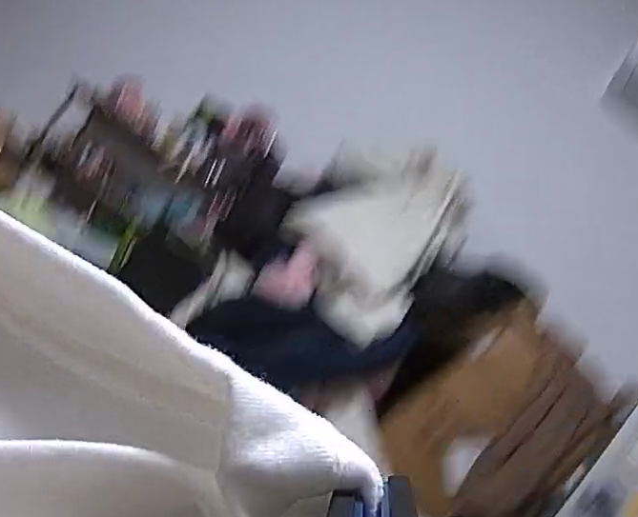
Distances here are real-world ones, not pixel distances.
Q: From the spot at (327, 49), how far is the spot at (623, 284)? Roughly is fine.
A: ~104 cm
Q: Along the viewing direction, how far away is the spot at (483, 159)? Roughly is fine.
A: Roughly 182 cm.
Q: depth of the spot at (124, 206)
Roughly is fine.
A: The spot at (124, 206) sits about 176 cm away.
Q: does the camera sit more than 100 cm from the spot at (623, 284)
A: yes
